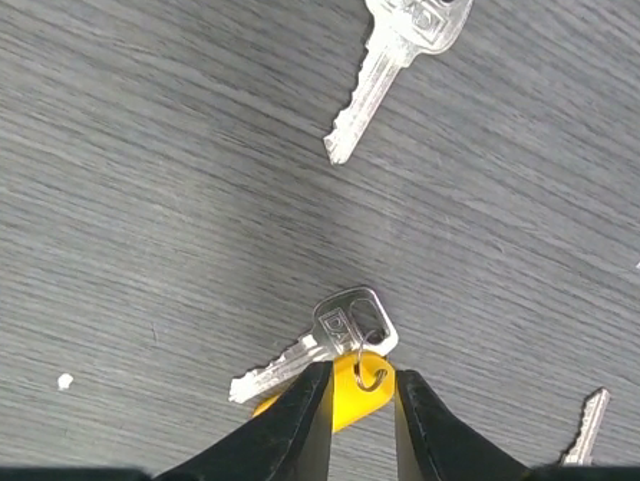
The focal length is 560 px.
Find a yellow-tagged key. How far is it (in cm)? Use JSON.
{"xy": [355, 404], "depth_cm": 16.6}
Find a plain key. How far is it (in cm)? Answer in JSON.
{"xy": [415, 23], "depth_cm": 12.9}
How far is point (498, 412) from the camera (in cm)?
18.9
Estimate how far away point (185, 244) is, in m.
0.14
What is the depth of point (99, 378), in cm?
15.8
